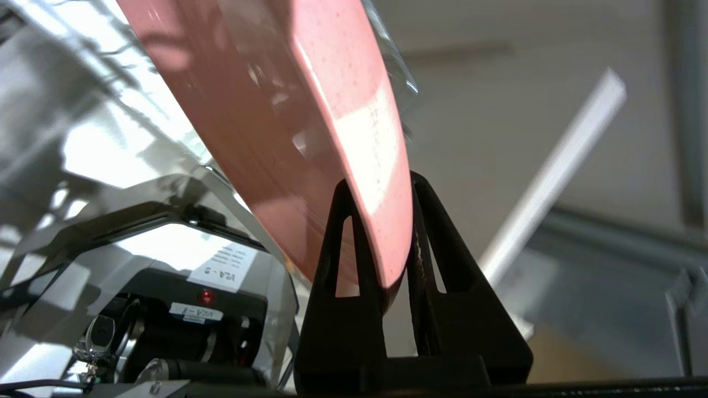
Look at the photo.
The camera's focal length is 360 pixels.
Prompt: the camera and the point at (21, 188) more than 40 cm apart?
Response: Yes.

Prompt: What's the range from the camera to the point at (72, 346)? [centimetres]
Response: Approximately 58.4 cm.

Prompt: depth check: the point at (103, 313) vs the point at (59, 194), which is farther
Response: The point at (59, 194).

Prompt: Is it the case that the point at (539, 82) is closer to the camera than the point at (50, 187)?
Response: Yes.

